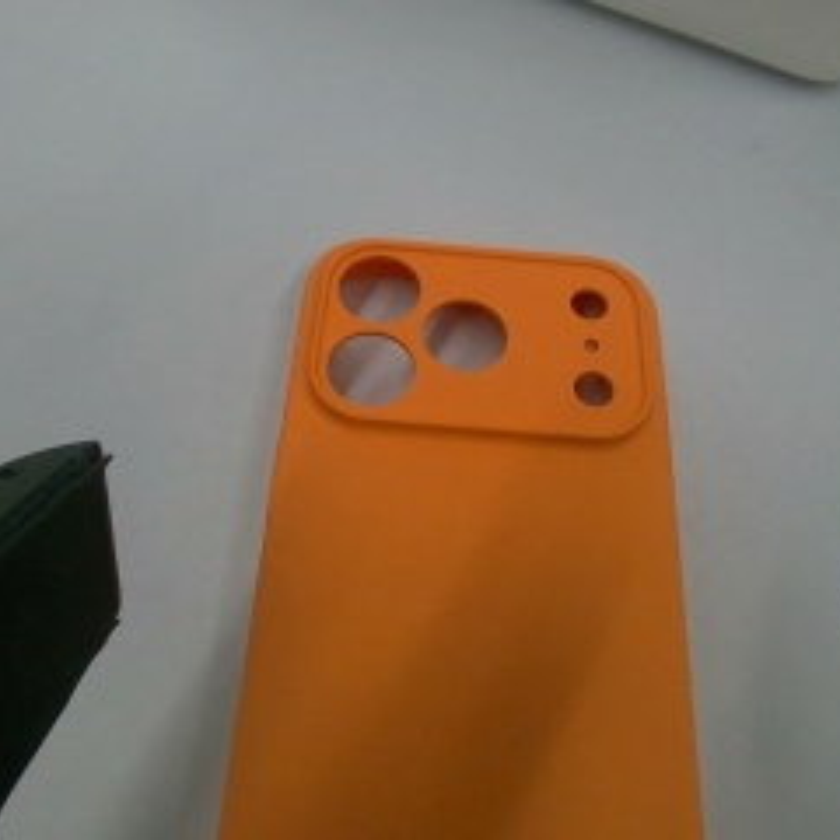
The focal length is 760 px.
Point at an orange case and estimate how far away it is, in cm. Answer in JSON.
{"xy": [467, 708], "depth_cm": 12.4}
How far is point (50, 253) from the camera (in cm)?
17.4
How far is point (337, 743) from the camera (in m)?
0.12
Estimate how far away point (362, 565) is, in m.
0.13
